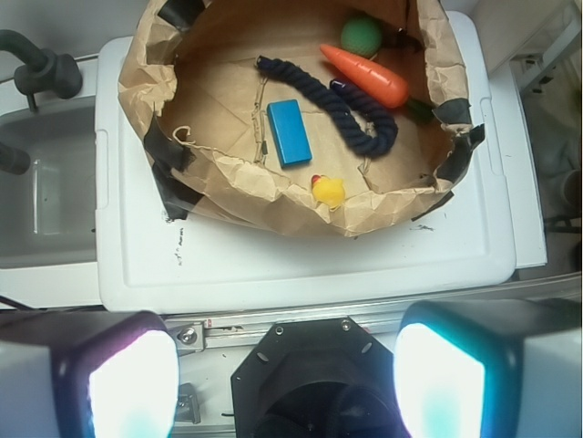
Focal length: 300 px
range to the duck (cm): 27.6
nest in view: no
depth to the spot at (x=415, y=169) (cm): 28.9
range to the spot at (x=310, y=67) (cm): 30.3
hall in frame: no
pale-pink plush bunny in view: no
